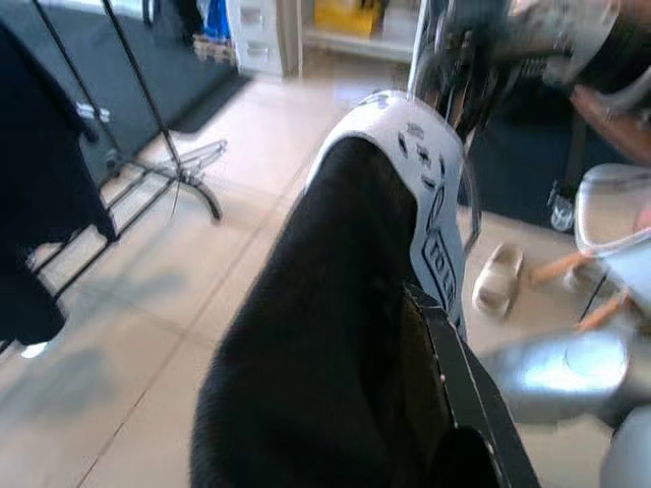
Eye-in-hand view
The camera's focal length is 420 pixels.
[INFO] farthest of the spot at (x=67, y=167) and the spot at (x=592, y=38): the spot at (x=67, y=167)
[INFO] the spot at (x=551, y=364) distance to camera: 388 mm
[INFO] extra depth of the spot at (x=226, y=226) over the spot at (x=71, y=216): 419 mm
